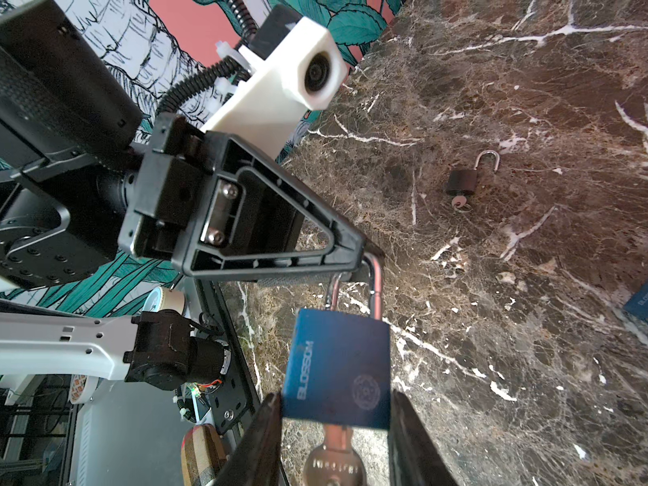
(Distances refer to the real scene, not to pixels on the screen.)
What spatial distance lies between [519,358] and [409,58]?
0.494m

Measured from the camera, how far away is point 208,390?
441mm

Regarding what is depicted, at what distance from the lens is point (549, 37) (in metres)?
0.355

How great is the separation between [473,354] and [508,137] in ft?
0.810

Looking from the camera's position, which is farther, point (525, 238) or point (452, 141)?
point (452, 141)

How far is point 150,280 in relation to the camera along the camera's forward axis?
0.674 m

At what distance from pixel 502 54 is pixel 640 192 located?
0.258 meters

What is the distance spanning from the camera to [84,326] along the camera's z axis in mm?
334

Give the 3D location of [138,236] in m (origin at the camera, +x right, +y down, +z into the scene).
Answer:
(-0.082, -0.002, 0.124)

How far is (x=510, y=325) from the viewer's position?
0.835ft

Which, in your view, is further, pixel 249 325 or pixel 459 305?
pixel 249 325

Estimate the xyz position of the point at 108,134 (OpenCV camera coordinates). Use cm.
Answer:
(-11.8, -5.5, 15.5)

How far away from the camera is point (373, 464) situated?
27.4 centimetres

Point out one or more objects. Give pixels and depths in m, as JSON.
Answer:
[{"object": "blue padlock", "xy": [337, 362], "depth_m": 0.091}]

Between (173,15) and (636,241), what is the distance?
666 millimetres

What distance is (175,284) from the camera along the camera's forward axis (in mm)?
684

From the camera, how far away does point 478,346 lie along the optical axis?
26.2 centimetres

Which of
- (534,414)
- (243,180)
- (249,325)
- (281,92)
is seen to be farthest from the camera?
(249,325)
